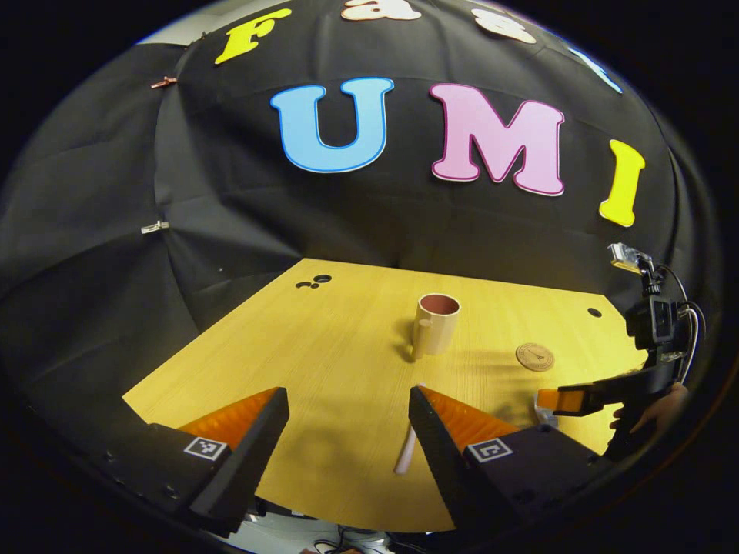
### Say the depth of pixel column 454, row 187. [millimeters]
555 mm

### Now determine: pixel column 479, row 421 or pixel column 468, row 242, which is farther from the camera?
pixel column 468, row 242

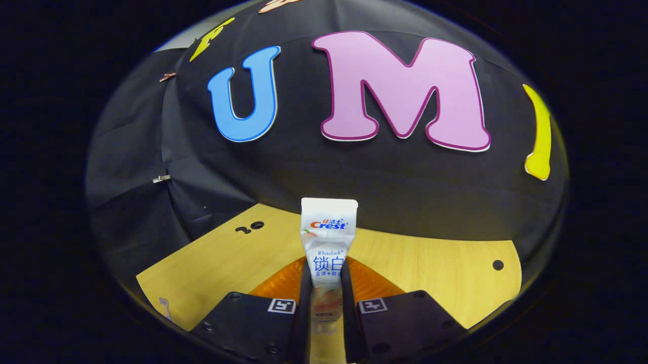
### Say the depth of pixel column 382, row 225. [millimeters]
471 mm

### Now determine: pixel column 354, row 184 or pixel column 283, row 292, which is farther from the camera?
pixel column 354, row 184

